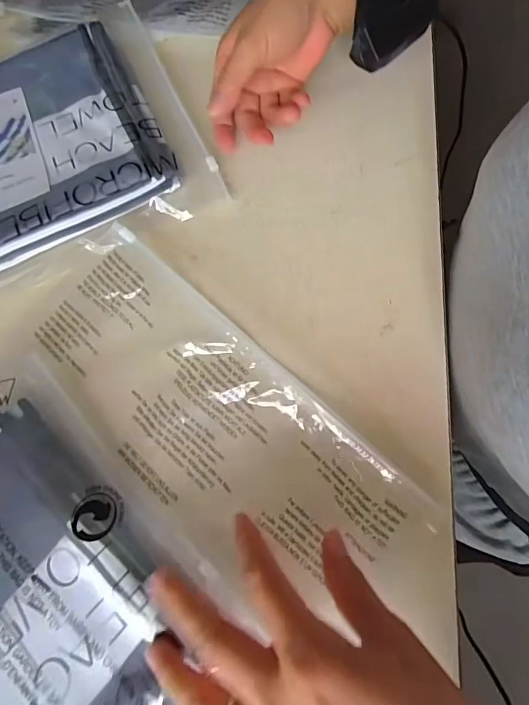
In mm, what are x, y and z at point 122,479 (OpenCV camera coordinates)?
(-86, 73, 277)

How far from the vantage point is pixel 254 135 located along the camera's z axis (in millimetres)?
302

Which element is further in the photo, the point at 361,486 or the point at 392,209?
the point at 392,209

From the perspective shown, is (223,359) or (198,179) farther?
(198,179)

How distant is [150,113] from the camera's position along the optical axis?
0.325 metres

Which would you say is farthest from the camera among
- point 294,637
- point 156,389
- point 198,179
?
point 198,179

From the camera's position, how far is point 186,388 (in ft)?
0.926

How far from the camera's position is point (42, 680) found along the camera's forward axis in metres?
0.257

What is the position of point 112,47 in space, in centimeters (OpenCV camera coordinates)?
(-13.8, -27.6, 34.9)

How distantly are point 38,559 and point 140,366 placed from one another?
12.0cm

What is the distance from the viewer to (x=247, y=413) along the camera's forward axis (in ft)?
0.907

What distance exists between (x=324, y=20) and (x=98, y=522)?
362 millimetres

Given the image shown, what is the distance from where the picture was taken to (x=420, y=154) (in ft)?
1.025

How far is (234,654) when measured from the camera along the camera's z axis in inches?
8.21

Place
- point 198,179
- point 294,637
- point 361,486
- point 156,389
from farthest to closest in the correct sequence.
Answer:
point 198,179 > point 156,389 > point 361,486 > point 294,637

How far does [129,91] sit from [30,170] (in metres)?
0.103

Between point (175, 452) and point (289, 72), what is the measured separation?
0.958ft

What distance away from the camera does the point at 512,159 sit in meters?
0.201

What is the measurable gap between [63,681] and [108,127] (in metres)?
0.356

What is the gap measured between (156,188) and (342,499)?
256 millimetres

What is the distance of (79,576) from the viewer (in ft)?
0.864

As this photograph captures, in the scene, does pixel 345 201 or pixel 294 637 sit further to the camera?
pixel 345 201

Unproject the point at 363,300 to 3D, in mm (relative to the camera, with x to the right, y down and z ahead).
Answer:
(72, -40, 300)
